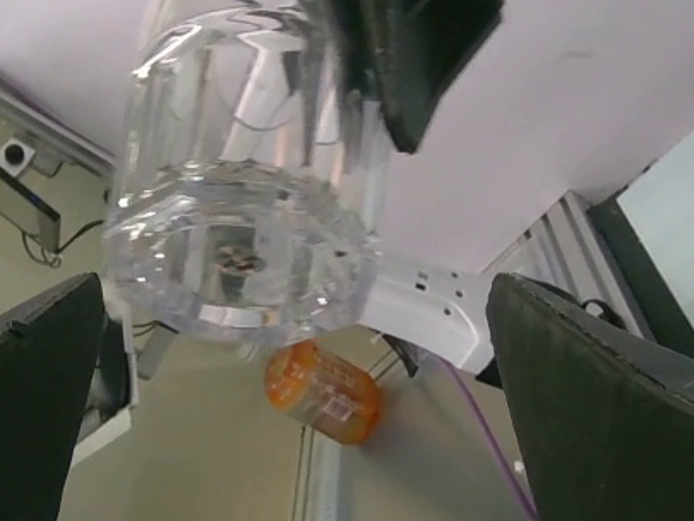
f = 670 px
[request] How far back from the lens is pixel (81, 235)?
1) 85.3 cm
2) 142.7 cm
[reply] 1
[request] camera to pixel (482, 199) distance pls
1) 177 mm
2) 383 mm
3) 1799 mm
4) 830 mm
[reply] 4
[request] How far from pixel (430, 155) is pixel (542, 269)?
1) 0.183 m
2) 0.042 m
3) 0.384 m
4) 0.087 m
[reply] 1
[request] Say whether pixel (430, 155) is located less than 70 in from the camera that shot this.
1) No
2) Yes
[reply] 2
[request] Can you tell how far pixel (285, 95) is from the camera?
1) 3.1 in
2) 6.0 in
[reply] 2
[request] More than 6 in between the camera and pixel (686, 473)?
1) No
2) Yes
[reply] 1
